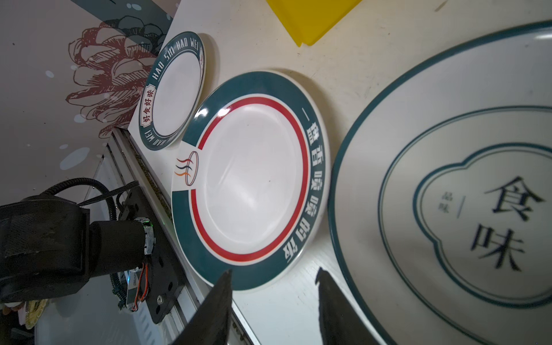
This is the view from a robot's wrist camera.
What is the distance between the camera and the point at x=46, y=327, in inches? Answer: 18.5 in.
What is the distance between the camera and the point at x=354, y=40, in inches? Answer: 6.6 in.
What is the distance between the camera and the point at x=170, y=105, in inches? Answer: 12.9 in.
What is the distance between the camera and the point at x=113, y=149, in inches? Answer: 17.2 in.
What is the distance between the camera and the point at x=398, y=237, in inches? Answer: 4.9 in.
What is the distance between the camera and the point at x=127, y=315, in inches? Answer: 11.1 in.
